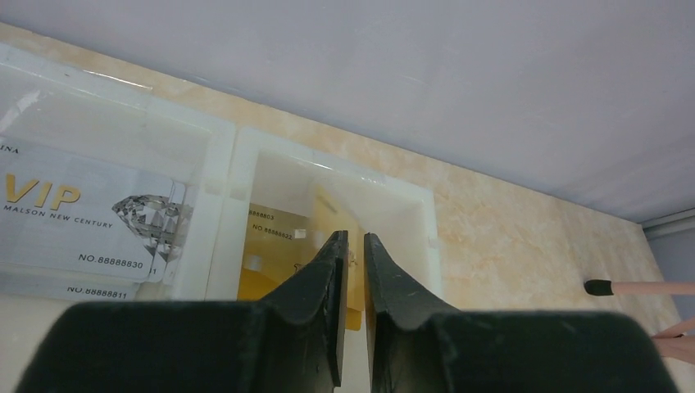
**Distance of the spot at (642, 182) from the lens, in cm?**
48.5cm

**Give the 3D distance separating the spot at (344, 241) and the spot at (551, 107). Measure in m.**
0.275m

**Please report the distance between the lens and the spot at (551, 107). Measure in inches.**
12.5in

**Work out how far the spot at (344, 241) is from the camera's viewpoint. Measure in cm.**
13.5cm

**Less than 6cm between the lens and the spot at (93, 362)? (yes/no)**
yes

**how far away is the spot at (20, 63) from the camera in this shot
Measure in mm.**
121mm

